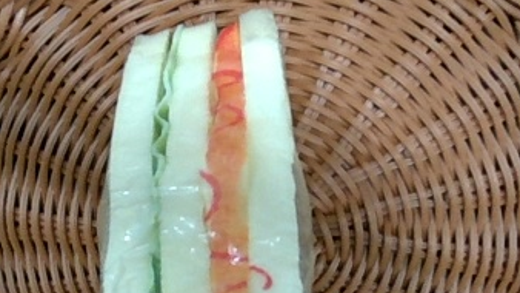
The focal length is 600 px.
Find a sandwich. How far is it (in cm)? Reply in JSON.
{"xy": [208, 279], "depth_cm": 13.6}
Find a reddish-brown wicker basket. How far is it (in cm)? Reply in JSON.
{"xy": [494, 202], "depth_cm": 20.4}
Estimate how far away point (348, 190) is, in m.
0.21
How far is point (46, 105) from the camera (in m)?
0.21
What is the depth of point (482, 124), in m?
0.20
